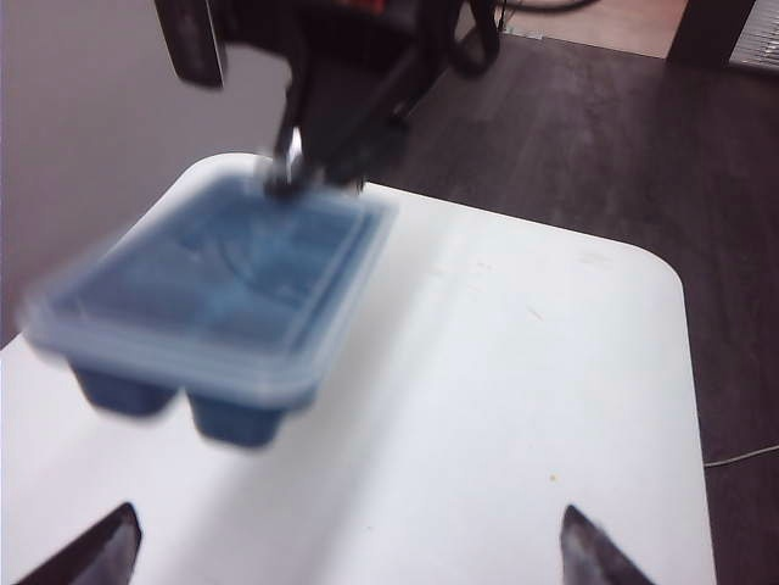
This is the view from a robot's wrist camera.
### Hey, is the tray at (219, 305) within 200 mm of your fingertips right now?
yep

